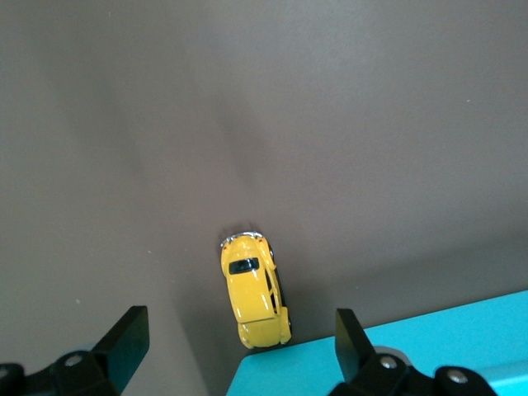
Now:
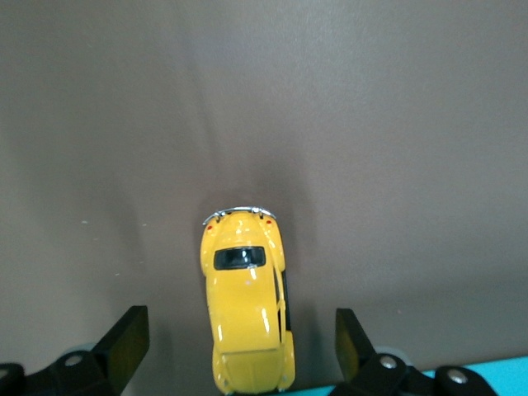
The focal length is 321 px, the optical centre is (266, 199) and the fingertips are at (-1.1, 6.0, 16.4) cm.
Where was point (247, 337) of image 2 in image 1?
[255, 313]
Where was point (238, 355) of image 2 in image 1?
[252, 324]
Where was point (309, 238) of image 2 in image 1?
[291, 246]
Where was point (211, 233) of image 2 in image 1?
[226, 252]
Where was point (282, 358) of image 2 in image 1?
[279, 323]
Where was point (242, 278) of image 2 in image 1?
[247, 278]
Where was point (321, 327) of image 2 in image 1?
[305, 301]
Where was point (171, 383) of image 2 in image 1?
[216, 345]
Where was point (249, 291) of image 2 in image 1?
[252, 285]
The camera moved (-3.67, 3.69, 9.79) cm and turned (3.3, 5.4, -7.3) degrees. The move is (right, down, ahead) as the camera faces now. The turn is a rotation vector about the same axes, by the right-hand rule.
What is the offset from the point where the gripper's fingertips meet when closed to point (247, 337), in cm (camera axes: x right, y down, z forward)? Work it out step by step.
In image 1: (255, 313)
Lens distortion: small
Corrected for the turn = (255, 313) rotated by (-3.3, -5.4, 7.3) degrees = (208, 331)
Parallax in x = 208 − 247 = -39 px
Pixels from centre = 208 − 266 = -58 px
Depth = (focal length × move right − pixels from centre × move ahead) / parallax = (321 × (-3.67) − (-58) × 9.79) / (-39) = (-1178.07 − (-567.82)) / (-39) = -610.25 / (-39) = 15.6 cm
Right of the camera = (x − centre x) × depth / focal length = (247 − 266) × 15.6 / 321 = -0.9 cm
Down from the camera = (y − centre y) × depth / focal length = (337 − 199) × 15.6 / 321 = 6.7 cm
From the fingertips = (right, down, depth) − fingertips = (-0.9, 6.7, 15.6) − (-1.1, 6.0, 16.4) = (0.2, 0.7, -0.8) cm
Between the fingers? yes
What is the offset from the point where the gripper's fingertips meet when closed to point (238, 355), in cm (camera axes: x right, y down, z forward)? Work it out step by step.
In image 1: (252, 324)
Lens distortion: small
Corrected for the turn = (252, 324) rotated by (-3.3, -5.4, 7.3) degrees = (203, 342)
Parallax in x = 203 − 238 = -35 px
Pixels from centre = 203 − 266 = -63 px
Depth = (focal length × move right − pixels from centre × move ahead) / parallax = (321 × (-3.67) − (-63) × 9.79) / (-35) = (-1178.07 − (-616.77)) / (-35) = -561.3 / (-35) = 16.0 cm
Right of the camera = (x − centre x) × depth / focal length = (238 − 266) × 16.0 / 321 = -1.4 cm
Down from the camera = (y − centre y) × depth / focal length = (355 − 199) × 16.0 / 321 = 7.8 cm
From the fingertips = (right, down, depth) − fingertips = (-1.4, 7.8, 16.0) − (-1.1, 6.0, 16.4) = (-0.3, 1.8, -0.4) cm
Between the fingers? no
